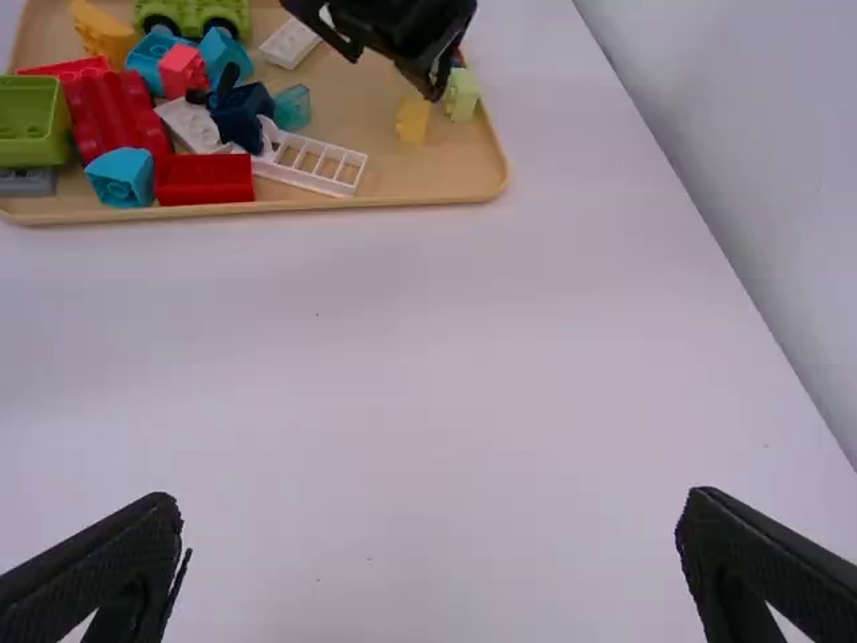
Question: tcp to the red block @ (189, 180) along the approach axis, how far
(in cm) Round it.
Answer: Around 30 cm.

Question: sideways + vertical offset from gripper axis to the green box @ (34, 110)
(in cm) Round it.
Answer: Left by 27 cm; up by 5 cm.

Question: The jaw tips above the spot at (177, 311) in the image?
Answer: No.

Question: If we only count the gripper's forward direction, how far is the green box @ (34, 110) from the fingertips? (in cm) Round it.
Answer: Around 31 cm.

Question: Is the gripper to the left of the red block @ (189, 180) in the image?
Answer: No.

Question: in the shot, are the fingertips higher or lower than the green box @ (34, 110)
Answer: Lower.

